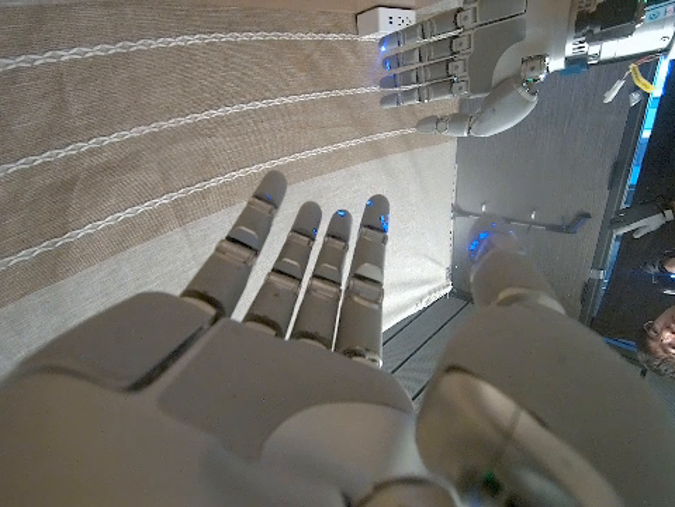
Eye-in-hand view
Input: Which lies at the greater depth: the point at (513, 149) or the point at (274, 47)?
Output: The point at (513, 149)
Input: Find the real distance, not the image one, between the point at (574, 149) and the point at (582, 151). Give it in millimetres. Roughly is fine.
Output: 33 mm
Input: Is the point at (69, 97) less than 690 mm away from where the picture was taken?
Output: Yes
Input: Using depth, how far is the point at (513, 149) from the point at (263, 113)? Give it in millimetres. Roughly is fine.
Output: 1510 mm
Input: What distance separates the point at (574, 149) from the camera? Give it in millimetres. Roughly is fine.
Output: 1460 mm
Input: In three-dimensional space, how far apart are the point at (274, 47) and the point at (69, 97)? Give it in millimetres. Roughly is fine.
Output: 346 mm
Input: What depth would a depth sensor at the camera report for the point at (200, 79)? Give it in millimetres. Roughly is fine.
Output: 550 mm
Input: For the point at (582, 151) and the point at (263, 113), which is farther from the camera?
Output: The point at (582, 151)
